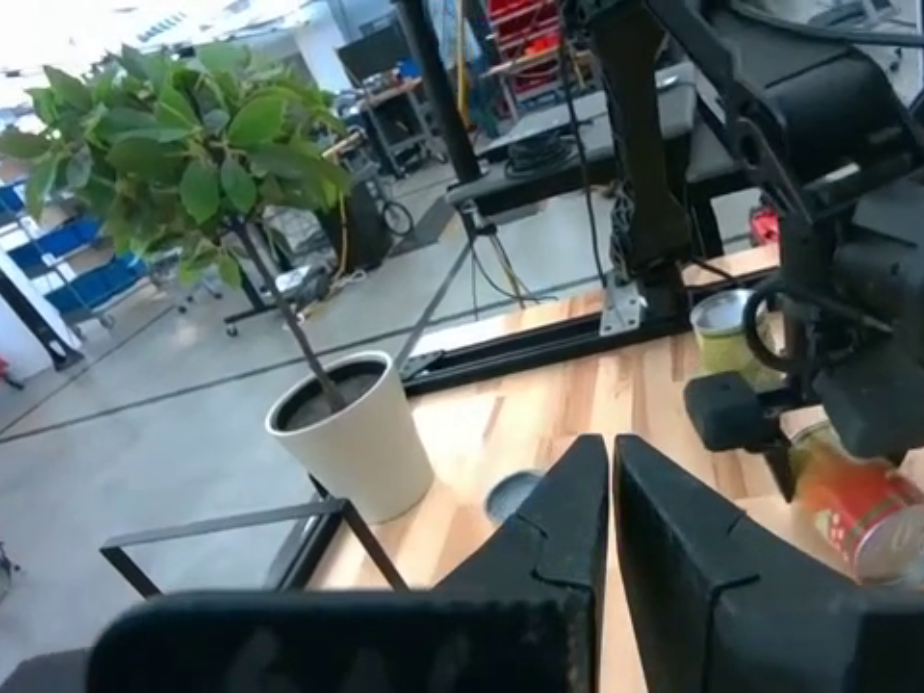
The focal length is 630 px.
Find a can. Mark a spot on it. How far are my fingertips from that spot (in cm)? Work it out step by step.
Where the fingertips would meet: at (610, 461), depth ≈ 11.0 cm
Can: at (890, 530), depth ≈ 37.8 cm
Ahead = object depth − fingertip depth = 37.8 − 11.0 = 26.8 cm
Right of the fingertips ≈ 19.6 cm
Down from the fingertips ≈ 9.0 cm
Total distance = √(ahead² + right² + down²) = √(26.8² + 19.6² + 9.0²) = 34.4 cm
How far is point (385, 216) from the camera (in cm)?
527.0
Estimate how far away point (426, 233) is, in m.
5.091
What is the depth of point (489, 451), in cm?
68.2
